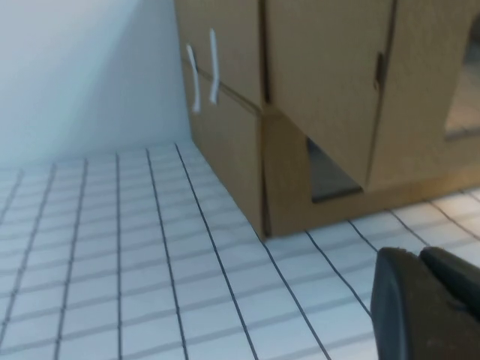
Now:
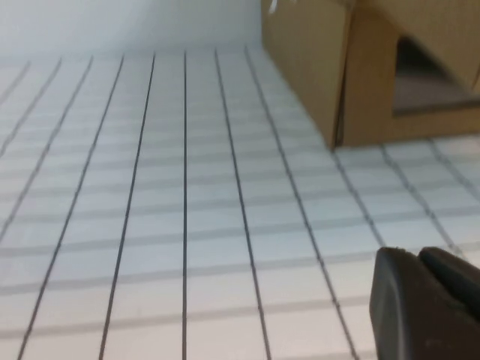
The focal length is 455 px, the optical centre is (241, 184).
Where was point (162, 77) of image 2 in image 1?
[94, 182]
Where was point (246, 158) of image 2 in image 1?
[181, 260]
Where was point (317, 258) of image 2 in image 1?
out of view
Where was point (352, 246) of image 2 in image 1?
[289, 344]
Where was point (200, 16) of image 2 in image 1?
[129, 120]
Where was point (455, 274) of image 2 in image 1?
on the gripper
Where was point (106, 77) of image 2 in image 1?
[36, 189]
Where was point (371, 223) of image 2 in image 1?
[304, 315]
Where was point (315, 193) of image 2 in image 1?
[250, 289]
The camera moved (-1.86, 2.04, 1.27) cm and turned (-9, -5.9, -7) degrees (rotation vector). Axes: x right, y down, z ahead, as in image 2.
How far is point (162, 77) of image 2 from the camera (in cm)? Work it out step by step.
Match in image 1: (94, 182)
Lens distortion: small
Corrected for the turn = (94, 182) rotated by (9, 5.9, 7) degrees = (148, 96)
Parallax in y = 96 − 77 = 19 px
Pixels from centre = 96 − 184 = -88 px
Depth = (focal length × move down − pixels from centre × move ahead) / parallax = (455 × 2.04 − (-88) × 1.27) / 19 = (928.2 − (-111.76)) / 19 = 1039.96 / 19 = 54.7 cm
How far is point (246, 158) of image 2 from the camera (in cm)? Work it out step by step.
Match in image 1: (181, 260)
Lens distortion: small
Corrected for the turn = (181, 260) rotated by (9, 5.9, 7) degrees = (224, 183)
Parallax in y = 183 − 158 = 25 px
Pixels from centre = 183 − 184 = -1 px
Depth = (focal length × move down − pixels from centre × move ahead) / parallax = (455 × 2.04 − (-1) × 1.27) / 25 = (928.2 − (-1.27)) / 25 = 929.47 / 25 = 37.2 cm
